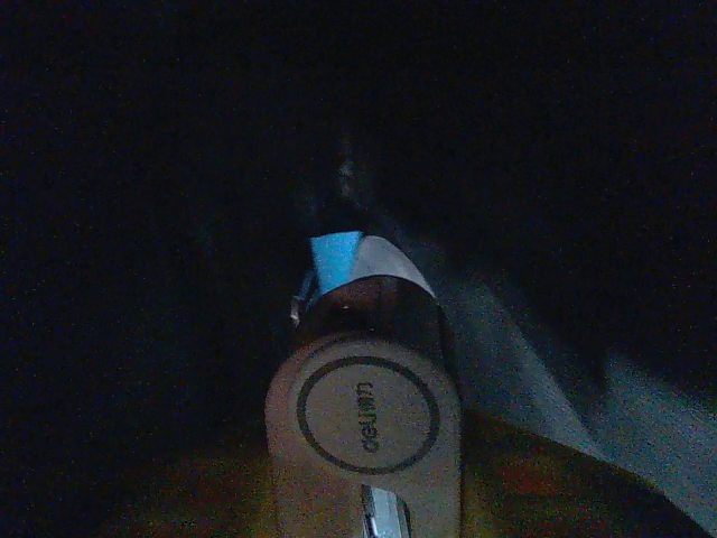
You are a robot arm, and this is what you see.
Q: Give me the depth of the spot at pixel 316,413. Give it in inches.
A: About 3.0 in
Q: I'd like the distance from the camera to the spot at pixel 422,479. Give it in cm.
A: About 7.5 cm
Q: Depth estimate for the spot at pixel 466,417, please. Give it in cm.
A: About 8.3 cm
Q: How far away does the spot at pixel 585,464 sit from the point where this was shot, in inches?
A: About 2.7 in
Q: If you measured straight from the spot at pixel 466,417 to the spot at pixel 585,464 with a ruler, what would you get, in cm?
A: About 2.1 cm
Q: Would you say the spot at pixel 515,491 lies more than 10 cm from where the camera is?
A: No
